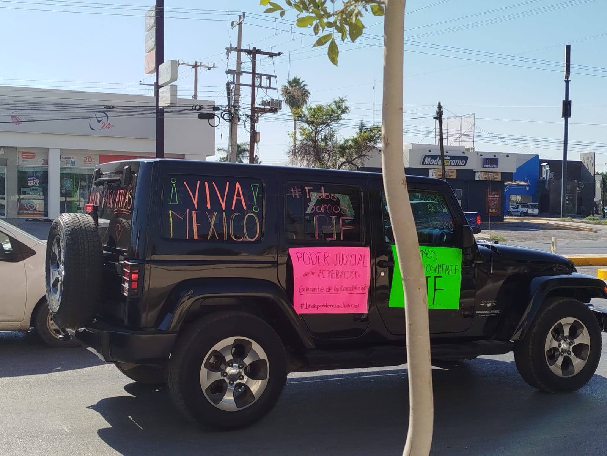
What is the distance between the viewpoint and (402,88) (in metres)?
2.66

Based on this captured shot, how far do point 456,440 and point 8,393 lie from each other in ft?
12.7

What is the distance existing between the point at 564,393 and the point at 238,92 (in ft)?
95.6

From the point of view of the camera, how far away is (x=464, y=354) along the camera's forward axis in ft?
17.8

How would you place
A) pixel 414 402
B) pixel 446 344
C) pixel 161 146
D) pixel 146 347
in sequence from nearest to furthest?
pixel 414 402 < pixel 146 347 < pixel 446 344 < pixel 161 146

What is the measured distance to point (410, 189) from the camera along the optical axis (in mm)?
5609

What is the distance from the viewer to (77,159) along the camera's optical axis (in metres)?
29.2

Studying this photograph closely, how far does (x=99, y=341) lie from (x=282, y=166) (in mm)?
1956

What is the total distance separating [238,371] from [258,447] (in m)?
0.56

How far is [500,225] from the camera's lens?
45.2 meters

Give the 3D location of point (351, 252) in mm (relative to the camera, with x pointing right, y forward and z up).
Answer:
(398, 5164, -198)

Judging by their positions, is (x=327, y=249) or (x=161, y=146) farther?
(x=161, y=146)

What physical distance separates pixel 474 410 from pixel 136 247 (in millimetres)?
3170

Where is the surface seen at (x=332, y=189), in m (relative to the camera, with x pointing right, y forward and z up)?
(0.24, 5.25, 0.32)

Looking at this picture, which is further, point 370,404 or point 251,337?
point 370,404

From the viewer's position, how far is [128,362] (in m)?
4.39

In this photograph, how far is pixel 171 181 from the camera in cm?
468

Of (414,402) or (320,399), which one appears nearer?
(414,402)

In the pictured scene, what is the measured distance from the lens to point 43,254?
7117mm

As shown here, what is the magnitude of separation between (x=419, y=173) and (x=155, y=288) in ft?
154

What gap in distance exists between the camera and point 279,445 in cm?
447

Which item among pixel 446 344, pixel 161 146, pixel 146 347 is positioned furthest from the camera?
pixel 161 146

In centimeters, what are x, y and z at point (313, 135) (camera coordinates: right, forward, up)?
(67, 4319, 636)
